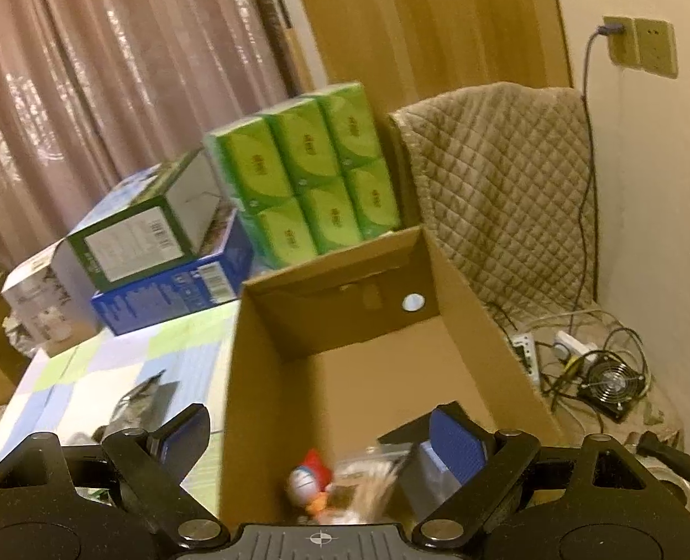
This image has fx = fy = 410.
### Out of the spot at pixel <247, 374> and the quilted chair at <498, 195>, which one is the farther away?
the quilted chair at <498, 195>

### What's the depth of the small fan at <609, 380> in this frame? Round it.
around 66cm

### Which is the far one, the spot at pixel <206, 45> or the spot at pixel <574, 381>?
the spot at pixel <206, 45>

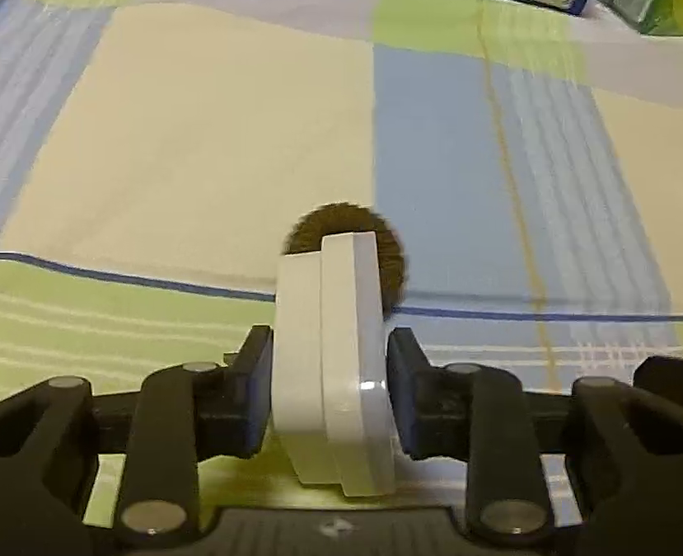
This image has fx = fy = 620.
### Out of the spot at pixel <444, 284> and the white square plastic plug adapter at <330, 370>, which one is the farther away?
the spot at pixel <444, 284>

### What's the depth of the spot at pixel <90, 25> in this frame? Round it.
around 29cm

### Which is the far one, the spot at pixel <537, 47> or the spot at pixel <196, 123>?
the spot at pixel <537, 47>

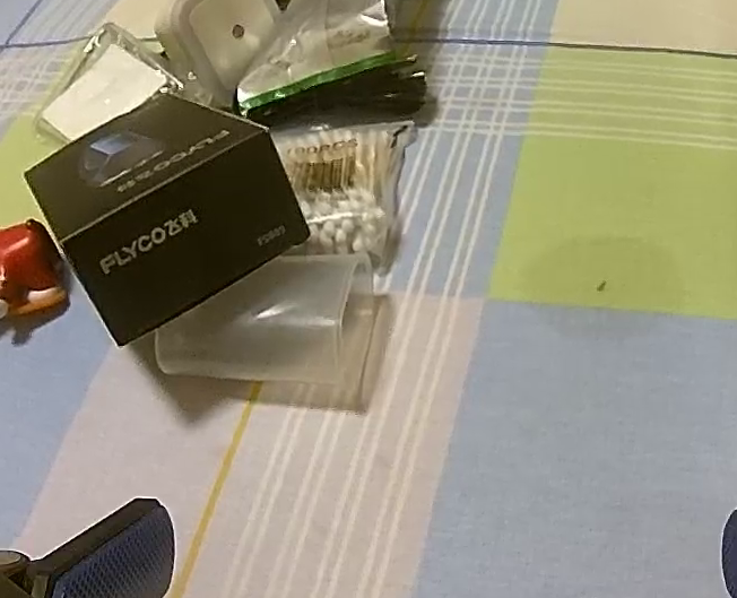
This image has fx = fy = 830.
### Out of the spot at pixel <184, 457> and the silver foil pouch at <336, 9>, which one is the farther away?
the silver foil pouch at <336, 9>

### What's the depth of the black FLYCO box at <167, 214> in this frame? Round it.
around 27cm

### Which is the far one, the spot at pixel <241, 24> or the checked tablecloth at <563, 339>?
the spot at pixel <241, 24>

